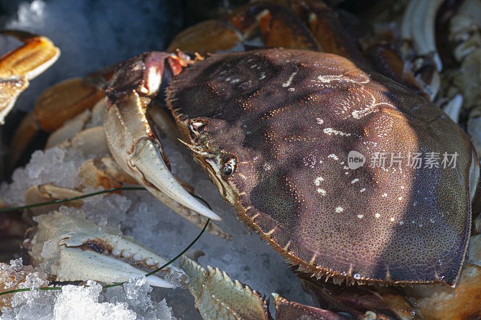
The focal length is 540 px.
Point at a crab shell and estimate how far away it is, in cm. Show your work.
Pixel: (313, 172)
Opposite edges: (178, 75), (467, 241)
Span in pixels = sqrt((467 - 178)^2 + (241 - 75)^2) = 333 px
Actual span ≈ 15.5 cm
Depth = focal length * actual span / span in pixels = 540 * 15.5 / 333 = 25.1 cm
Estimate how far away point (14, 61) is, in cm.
29.9
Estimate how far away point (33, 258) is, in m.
0.280
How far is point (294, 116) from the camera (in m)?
0.257
